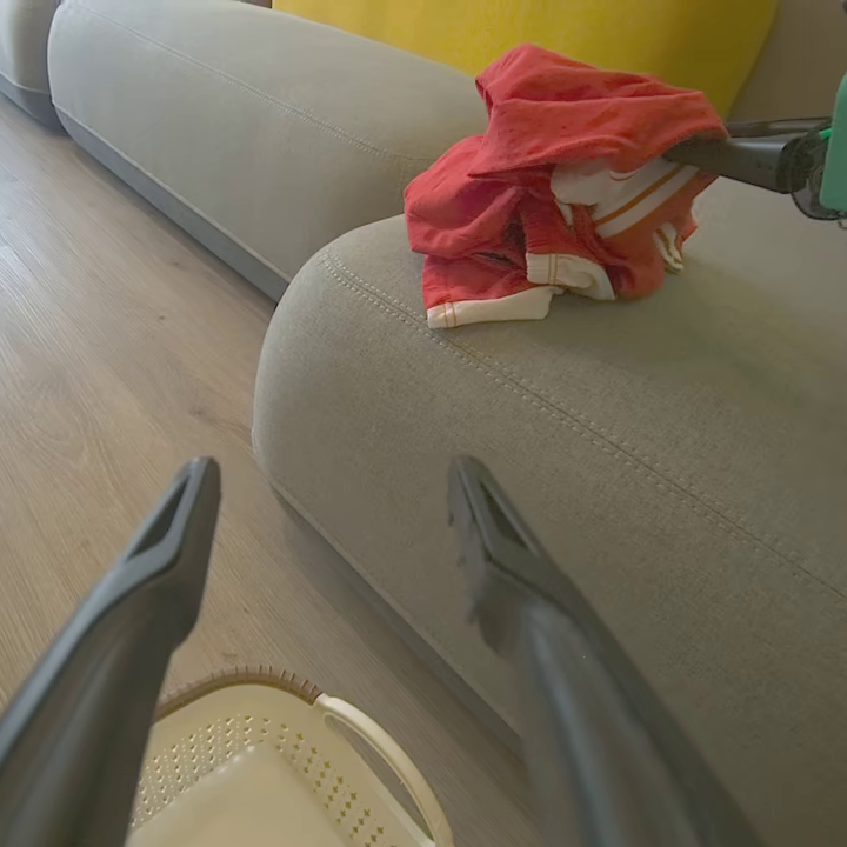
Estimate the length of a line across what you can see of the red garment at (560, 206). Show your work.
Physical span ≈ 17.7 cm
Endpoints: (430, 169), (681, 242)
Span in pixels = √((681 − 430)² + (242 − 169)²) = 261 px
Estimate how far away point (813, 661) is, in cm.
27.2
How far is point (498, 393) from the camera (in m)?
0.36
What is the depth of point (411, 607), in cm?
45.3
